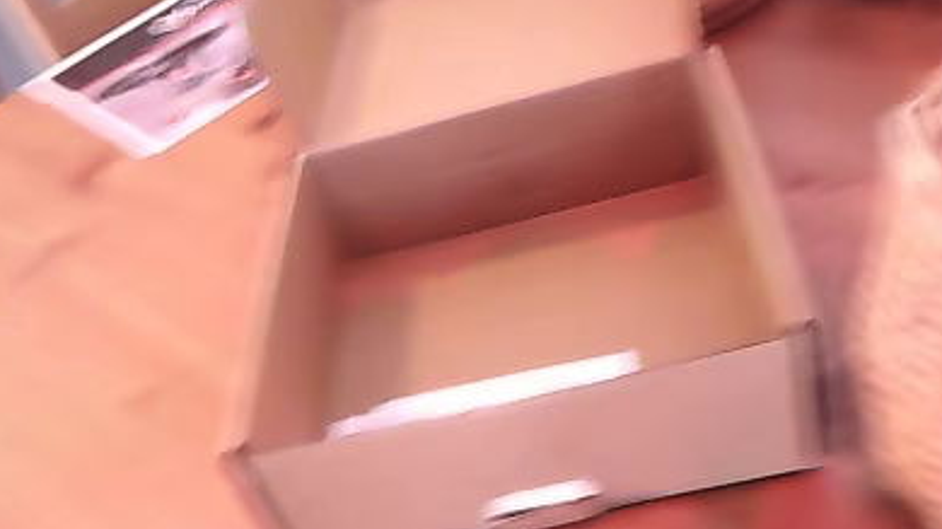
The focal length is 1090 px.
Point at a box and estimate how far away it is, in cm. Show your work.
Location: (537, 320)
Edges: (270, 247), (751, 141)
Size in the image = sqrt((751 - 270)^2 + (247 - 141)^2) = 493 px
Real size ≈ 20.1 cm
Depth = focal length * real size / size in the image = 1090 * 20.1 / 493 = 44.4 cm
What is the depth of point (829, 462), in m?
0.388
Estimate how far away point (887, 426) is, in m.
0.326
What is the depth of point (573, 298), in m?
0.490
